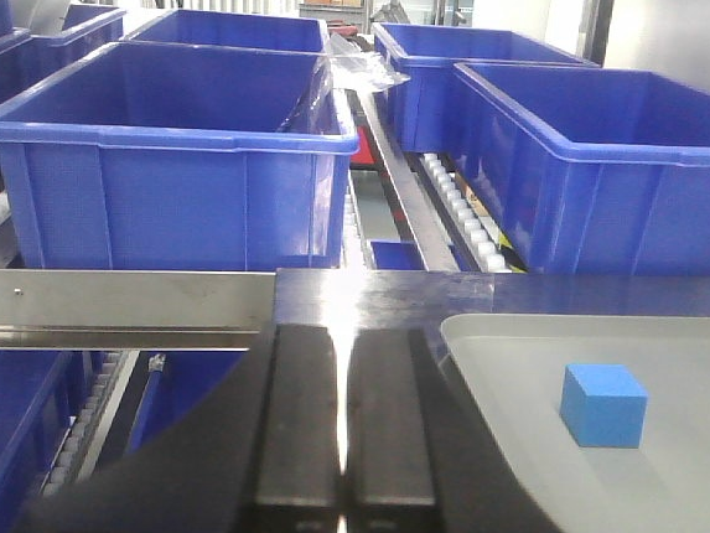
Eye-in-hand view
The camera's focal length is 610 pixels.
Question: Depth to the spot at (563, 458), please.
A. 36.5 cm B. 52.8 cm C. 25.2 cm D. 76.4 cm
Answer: A

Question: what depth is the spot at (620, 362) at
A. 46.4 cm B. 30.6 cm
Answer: A

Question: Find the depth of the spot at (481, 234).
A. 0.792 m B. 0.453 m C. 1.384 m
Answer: A

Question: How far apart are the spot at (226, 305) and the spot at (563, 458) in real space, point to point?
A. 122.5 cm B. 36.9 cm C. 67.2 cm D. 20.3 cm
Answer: B

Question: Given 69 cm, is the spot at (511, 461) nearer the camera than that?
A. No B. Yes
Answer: B

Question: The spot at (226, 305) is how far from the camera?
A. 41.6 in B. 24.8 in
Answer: B

